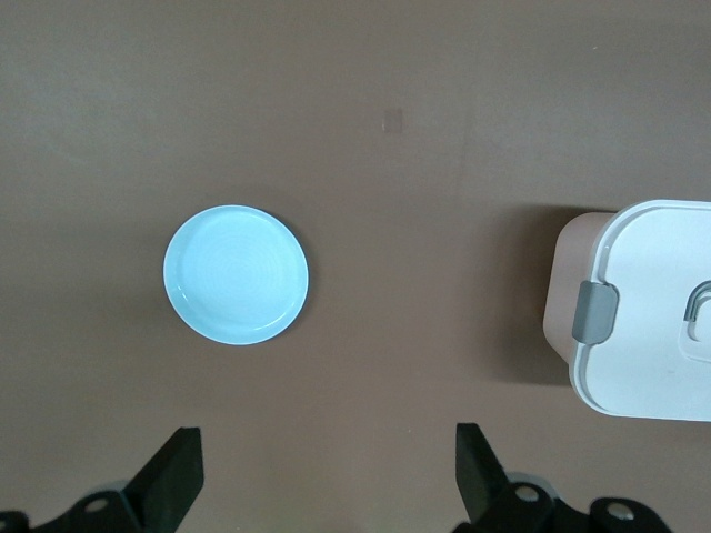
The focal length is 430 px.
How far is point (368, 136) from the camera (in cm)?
54.0
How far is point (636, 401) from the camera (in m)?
0.459
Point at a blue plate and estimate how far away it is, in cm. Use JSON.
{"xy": [238, 275], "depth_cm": 56.9}
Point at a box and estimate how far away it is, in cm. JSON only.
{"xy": [640, 311], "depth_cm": 43.9}
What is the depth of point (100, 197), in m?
0.546
